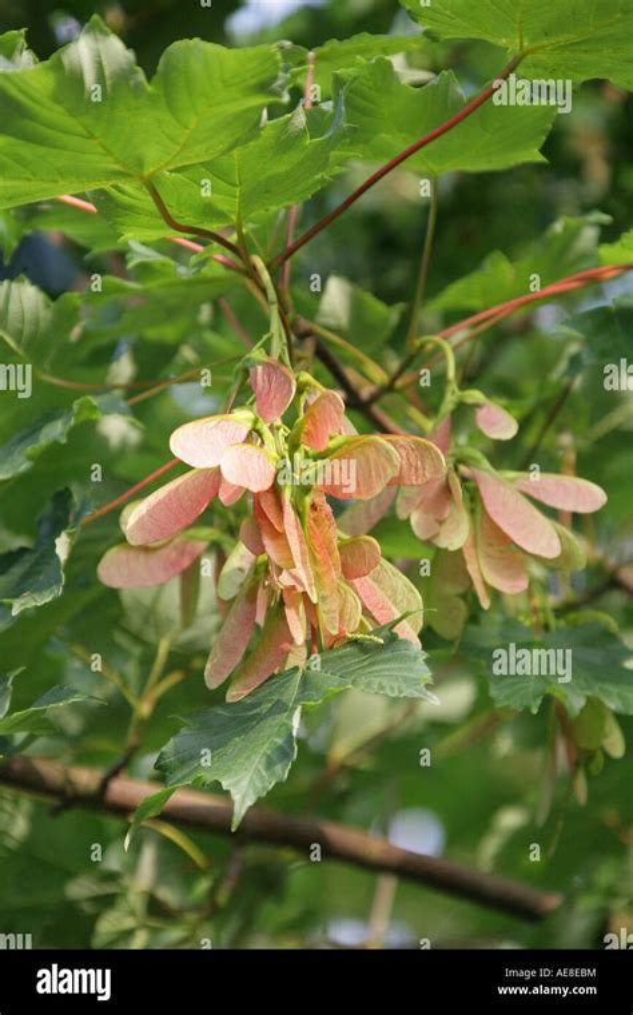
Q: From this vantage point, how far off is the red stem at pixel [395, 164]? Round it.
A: ~58 cm.
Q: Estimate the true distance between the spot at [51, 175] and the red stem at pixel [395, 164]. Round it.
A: ~10 cm.
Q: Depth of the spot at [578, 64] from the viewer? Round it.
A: ~58 cm.
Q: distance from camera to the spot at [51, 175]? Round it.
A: ~54 cm.
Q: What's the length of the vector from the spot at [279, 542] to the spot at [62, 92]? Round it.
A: ~12 cm.
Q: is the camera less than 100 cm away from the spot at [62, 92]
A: Yes.
